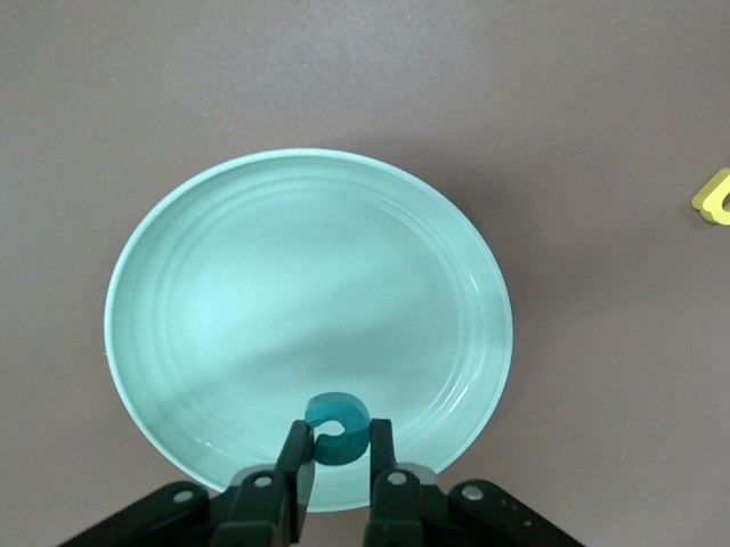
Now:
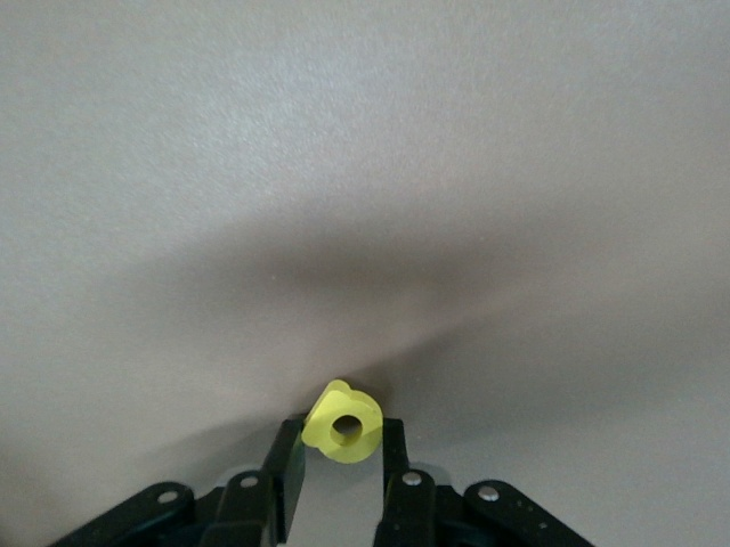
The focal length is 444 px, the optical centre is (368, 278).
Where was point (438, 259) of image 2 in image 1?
out of view
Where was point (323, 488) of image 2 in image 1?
[704, 240]
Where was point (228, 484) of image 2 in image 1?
on the gripper
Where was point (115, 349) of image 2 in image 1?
[601, 123]
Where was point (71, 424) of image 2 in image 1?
[556, 178]
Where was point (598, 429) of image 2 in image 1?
out of view
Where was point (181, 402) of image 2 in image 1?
[632, 167]
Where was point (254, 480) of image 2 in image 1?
on the gripper
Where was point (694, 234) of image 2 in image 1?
out of view
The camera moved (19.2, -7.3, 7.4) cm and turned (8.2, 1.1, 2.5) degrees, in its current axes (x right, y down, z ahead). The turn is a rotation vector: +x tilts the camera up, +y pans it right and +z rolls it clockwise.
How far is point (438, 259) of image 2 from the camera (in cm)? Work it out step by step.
Same point in image 1: out of view, so can't triangulate
Depth by eye ≈ 15.3 cm
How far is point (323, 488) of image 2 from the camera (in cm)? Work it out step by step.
Same point in image 1: (704, 240)
Lens distortion: small
With the camera's turn undone = (704, 240) rotated by (-8.2, -1.1, -2.5) degrees = (689, 290)
Disparity in x = 689 − 323 = 366 px
Pixels from centre = 689 − 368 = 321 px
Depth = (focal length × move right − pixels from centre × move ahead) ÷ disparity = (444 × 19.2 − 321 × 7.4) ÷ 366 = (8524.8 − 2375.4) ÷ 366 = 6149.4 ÷ 366 = 16.8 cm
